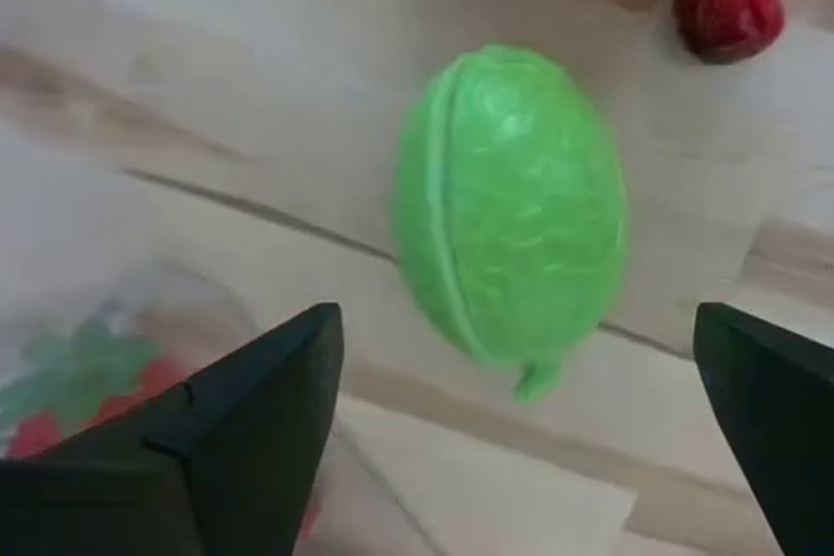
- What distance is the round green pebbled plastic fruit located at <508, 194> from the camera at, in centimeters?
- 11.0 centimetres
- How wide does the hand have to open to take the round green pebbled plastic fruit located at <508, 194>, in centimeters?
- 5.6 centimetres
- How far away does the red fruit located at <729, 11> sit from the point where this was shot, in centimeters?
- 12.3 centimetres
